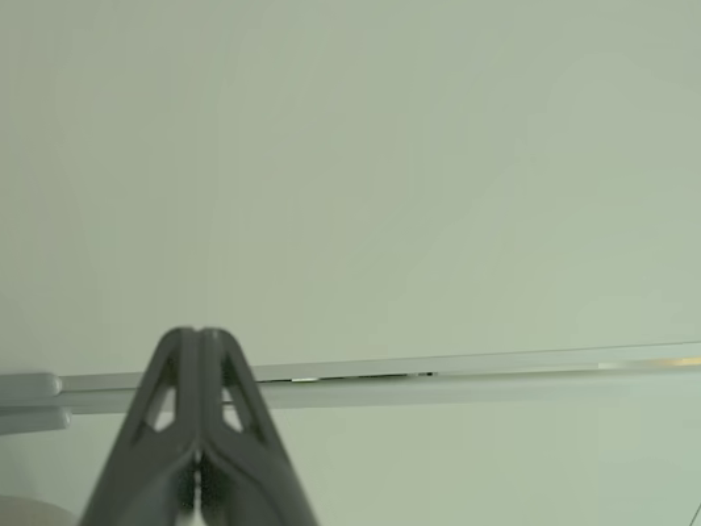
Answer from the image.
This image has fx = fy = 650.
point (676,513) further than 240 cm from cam no
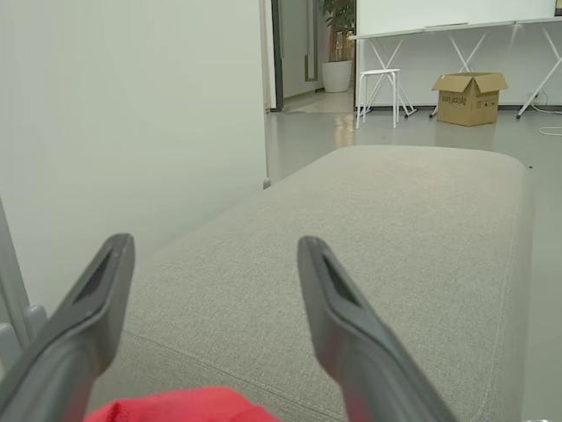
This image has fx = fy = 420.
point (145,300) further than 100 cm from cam no
